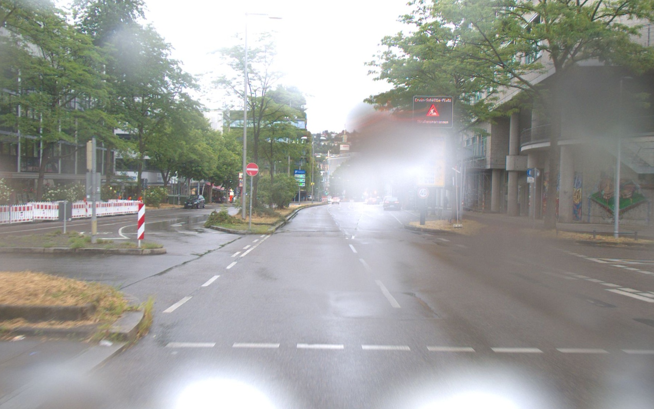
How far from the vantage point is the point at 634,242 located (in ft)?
71.2

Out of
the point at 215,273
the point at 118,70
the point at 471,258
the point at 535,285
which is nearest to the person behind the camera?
the point at 535,285

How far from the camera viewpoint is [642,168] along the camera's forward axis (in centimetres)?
3103

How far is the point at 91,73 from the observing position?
4378cm

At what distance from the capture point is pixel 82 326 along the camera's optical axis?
21.2 ft

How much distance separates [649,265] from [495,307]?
8508 mm

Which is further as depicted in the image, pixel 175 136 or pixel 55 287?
pixel 175 136

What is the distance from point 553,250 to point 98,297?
626 inches

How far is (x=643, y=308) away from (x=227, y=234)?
1899 centimetres

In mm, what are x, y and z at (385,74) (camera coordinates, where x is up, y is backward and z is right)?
(7440, -35644, 3507)

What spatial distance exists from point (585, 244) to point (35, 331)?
1935cm

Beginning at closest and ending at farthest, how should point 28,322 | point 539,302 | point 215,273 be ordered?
1. point 28,322
2. point 539,302
3. point 215,273

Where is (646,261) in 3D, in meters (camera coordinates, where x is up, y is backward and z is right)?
(-1.47, -16.11, 8.70)

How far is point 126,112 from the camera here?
5142cm

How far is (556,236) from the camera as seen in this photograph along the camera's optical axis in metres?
23.5

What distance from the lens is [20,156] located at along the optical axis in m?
48.6

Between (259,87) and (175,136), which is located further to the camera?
(175,136)

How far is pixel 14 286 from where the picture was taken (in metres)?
7.84

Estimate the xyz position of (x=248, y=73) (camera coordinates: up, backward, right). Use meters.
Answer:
(7.39, -35.11, -4.66)

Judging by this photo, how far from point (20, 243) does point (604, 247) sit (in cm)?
1898

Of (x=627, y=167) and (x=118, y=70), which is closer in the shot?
(x=627, y=167)

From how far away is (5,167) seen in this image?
46.5m

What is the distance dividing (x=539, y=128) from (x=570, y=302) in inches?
1403
